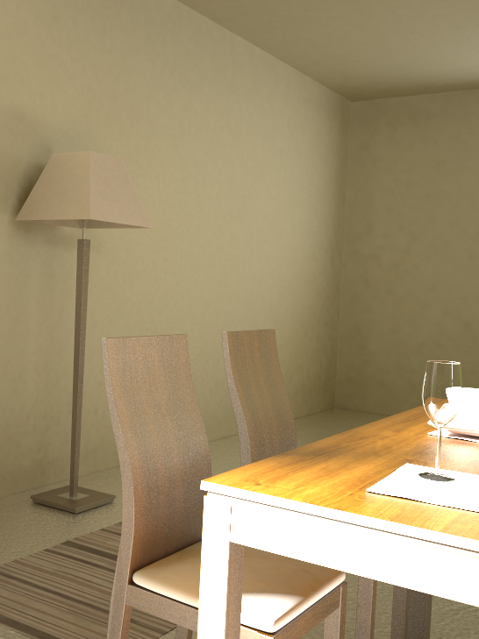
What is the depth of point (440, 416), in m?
1.504
